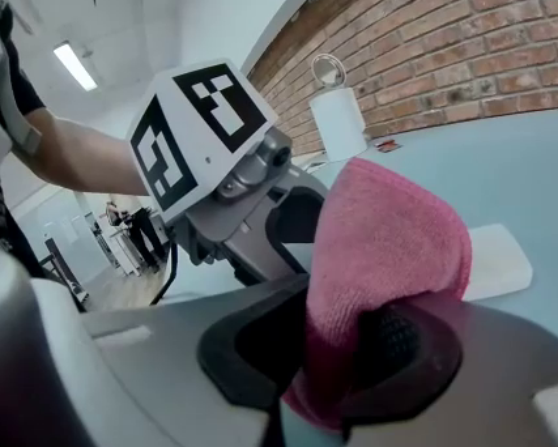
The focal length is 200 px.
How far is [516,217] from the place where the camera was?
99 mm

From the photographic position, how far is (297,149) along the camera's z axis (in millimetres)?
1213

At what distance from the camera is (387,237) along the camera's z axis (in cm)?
8.0

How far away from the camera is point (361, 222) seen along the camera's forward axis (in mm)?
90

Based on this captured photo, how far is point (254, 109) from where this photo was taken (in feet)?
0.39

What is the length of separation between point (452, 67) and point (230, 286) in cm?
71.9

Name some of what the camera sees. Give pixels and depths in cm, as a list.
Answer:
- cloth (378, 241): 8.0 cm

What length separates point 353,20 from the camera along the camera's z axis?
0.43m

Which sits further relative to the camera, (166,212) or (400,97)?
(400,97)

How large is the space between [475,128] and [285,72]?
0.98 m

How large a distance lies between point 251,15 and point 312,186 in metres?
1.10

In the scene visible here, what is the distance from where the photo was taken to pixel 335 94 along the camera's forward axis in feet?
1.60

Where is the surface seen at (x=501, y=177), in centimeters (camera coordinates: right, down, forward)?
(27.0, -4.3, 14.2)

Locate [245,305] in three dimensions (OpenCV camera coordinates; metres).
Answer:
(-0.014, 0.032, 0.080)

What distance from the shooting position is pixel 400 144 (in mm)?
446

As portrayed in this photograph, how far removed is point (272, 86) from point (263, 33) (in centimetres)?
38.6

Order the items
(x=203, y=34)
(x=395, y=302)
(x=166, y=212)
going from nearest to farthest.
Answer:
(x=395, y=302) → (x=166, y=212) → (x=203, y=34)

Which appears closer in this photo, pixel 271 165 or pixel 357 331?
pixel 357 331
